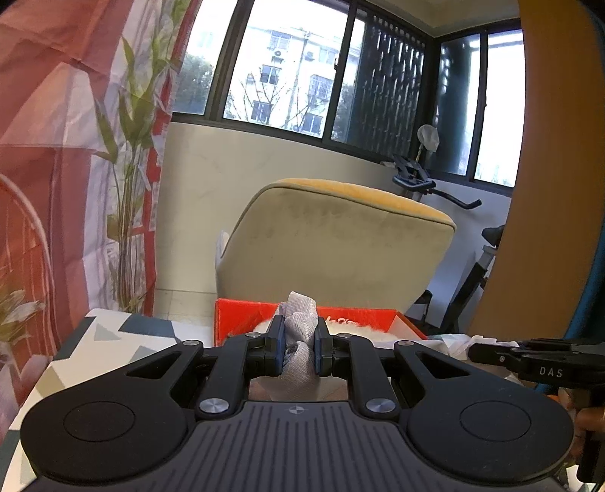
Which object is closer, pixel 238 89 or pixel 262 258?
pixel 262 258

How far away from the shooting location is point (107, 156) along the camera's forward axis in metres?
0.42

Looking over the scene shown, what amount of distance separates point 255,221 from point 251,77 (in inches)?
59.11

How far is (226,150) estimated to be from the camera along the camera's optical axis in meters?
1.47

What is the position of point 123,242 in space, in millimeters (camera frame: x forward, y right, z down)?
(580, -415, -31)

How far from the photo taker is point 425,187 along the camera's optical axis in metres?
1.14

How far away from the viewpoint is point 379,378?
0.07 metres

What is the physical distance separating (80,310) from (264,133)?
4.830 ft

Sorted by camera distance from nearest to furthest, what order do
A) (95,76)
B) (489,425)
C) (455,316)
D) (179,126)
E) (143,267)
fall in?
(489,425) → (95,76) → (143,267) → (455,316) → (179,126)

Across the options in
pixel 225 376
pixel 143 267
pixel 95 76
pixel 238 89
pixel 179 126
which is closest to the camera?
pixel 225 376

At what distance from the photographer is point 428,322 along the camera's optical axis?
48.29 inches

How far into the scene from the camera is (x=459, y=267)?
4.213 feet

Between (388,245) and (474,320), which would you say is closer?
(388,245)

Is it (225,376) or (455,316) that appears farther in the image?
(455,316)

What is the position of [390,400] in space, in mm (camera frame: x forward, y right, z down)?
(61, 23, 36)

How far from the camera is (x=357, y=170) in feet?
5.77

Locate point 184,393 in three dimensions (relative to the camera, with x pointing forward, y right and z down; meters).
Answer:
(0.071, -0.033, 0.040)

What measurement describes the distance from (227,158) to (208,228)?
420mm

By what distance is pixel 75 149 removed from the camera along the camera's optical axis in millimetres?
313

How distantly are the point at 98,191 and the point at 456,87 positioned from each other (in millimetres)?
2238

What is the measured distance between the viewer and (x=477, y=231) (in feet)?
4.17

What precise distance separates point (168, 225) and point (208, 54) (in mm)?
1096

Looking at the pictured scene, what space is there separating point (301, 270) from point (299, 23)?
184.7 cm
